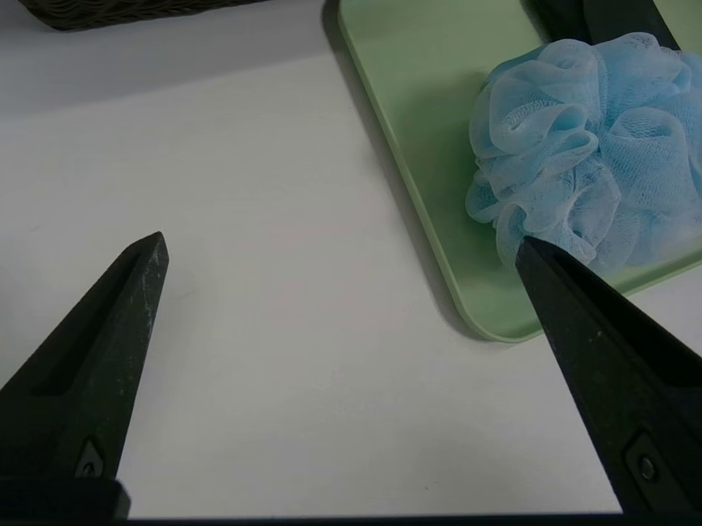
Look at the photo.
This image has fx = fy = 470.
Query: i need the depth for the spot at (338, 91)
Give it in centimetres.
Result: About 31.8 centimetres from the camera.
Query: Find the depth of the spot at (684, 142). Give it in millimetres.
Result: It's roughly 227 millimetres from the lens.
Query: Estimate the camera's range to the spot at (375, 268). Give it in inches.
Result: Looks like 11.5 inches.
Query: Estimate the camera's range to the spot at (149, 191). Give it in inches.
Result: 10.4 inches, roughly.
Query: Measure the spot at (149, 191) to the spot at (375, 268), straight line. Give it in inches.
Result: Just about 5.6 inches.
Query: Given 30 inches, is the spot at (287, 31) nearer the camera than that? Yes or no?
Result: yes
